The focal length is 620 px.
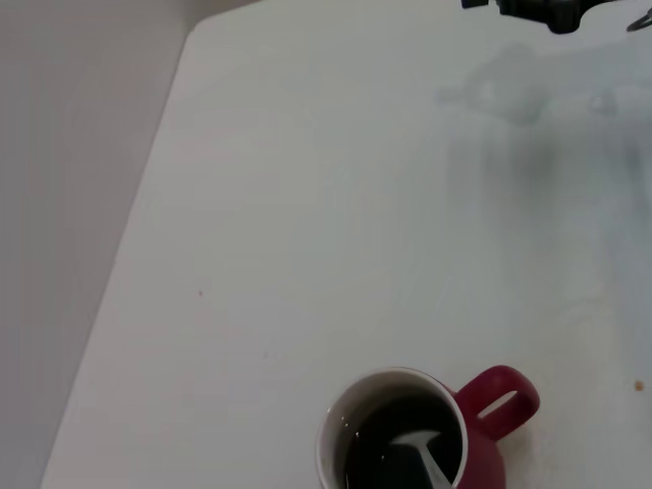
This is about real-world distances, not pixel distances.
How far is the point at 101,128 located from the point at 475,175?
1.176 ft

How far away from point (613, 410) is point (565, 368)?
35 millimetres

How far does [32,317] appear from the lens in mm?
501

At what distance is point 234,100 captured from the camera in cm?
66.1

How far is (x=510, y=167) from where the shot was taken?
47.2cm

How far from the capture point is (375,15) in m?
0.641

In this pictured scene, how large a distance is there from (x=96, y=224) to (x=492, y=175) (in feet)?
1.177

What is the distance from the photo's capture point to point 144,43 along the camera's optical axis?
0.684 m

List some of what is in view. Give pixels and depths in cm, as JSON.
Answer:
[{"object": "spoon bowl", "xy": [419, 439], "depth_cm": 37.2}, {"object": "cup", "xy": [487, 435], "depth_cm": 33.2}]

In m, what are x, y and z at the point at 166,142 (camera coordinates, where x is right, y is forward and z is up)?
(-0.165, 0.672, 0.113)

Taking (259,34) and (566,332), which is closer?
(566,332)

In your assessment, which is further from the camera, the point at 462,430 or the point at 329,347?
the point at 329,347

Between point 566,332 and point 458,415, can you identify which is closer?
point 458,415

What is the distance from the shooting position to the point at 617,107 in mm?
463

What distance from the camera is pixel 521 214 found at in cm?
44.7

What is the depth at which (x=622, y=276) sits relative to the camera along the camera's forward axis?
0.395 metres

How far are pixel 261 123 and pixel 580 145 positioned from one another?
0.303 m

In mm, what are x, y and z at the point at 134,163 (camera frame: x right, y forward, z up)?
(-190, 645, 87)
